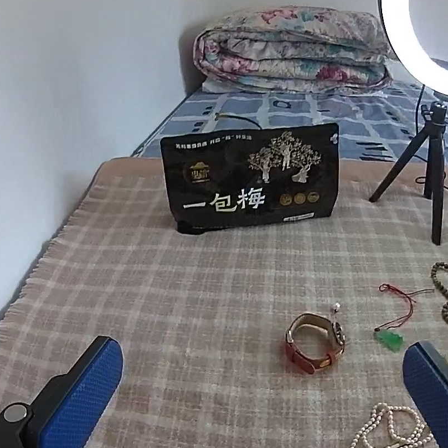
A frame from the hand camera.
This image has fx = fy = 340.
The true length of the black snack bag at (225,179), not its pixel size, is 23.4 centimetres.
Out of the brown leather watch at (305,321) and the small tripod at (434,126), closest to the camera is the brown leather watch.
